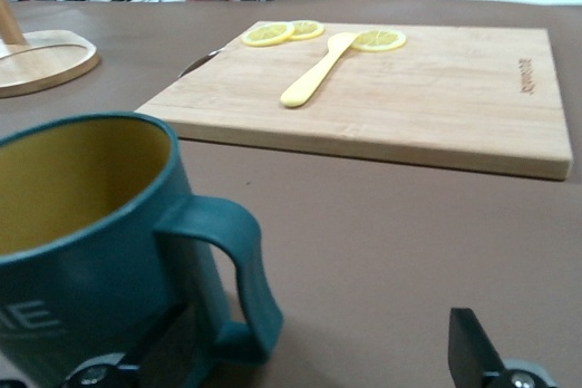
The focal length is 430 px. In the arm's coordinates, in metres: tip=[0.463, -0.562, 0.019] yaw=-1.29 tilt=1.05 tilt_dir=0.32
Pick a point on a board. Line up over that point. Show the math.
Board: at (436, 84)
Where the gripper would land: (330, 371)
Gap right in the picture ≈ 0.082 m
Gap up in the picture ≈ 0.233 m
Picture right, in the arm's axes = (cos(yaw), sin(yaw)) = (cos(-1.29), sin(-1.29)) = (0.277, -0.961)
Picture up, in the arm's axes = (-sin(yaw), cos(yaw)) = (0.961, 0.277)
Move = gap right * picture right + gap up * picture up = 0.082 * (0.277, -0.961) + 0.233 * (0.961, 0.277) = (0.247, -0.014) m
Goal = tip + move = (0.463, -0.562) + (0.247, -0.014) = (0.710, -0.576) m
Distance to move = sqrt(0.247^2 + (-0.014)^2) = 0.247 m
Lined up to begin with (within 0.02 m)? 0.247 >= 0.02, so no
